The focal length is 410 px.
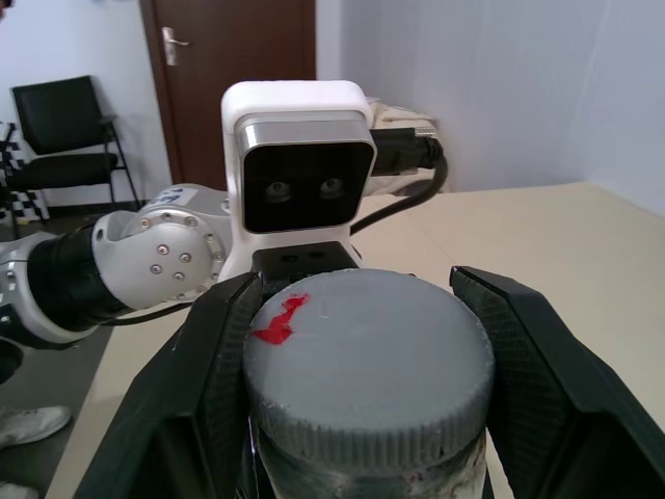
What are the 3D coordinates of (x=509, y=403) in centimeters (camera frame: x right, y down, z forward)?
(3.2, 2.8, 7.1)

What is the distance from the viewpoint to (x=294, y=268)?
0.484 feet

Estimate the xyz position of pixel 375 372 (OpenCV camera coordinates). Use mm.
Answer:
(8, 22, 69)

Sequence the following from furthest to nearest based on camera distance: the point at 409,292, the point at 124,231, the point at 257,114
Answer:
the point at 124,231 > the point at 257,114 > the point at 409,292

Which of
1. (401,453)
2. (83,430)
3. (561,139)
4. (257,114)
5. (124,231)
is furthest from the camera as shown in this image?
(561,139)

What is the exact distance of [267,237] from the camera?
0.513ft

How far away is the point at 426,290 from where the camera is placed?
87 mm

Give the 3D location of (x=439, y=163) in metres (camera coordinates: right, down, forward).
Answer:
(0.047, -0.034, 0.172)

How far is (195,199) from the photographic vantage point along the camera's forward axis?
21.3cm

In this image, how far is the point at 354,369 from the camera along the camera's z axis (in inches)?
2.77

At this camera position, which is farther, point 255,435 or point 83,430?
point 83,430

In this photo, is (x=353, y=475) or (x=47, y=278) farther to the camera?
(x=47, y=278)

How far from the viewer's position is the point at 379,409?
2.52 inches

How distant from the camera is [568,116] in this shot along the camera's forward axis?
84.4 centimetres

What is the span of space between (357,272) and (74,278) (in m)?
0.187

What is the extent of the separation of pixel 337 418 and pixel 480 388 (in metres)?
0.025

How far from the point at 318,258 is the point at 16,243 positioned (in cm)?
18.6

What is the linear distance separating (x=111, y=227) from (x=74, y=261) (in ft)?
0.092

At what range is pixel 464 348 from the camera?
74 mm

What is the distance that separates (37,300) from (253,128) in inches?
7.15

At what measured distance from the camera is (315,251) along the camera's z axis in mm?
161

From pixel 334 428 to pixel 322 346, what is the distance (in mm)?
16

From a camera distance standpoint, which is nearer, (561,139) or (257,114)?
(257,114)
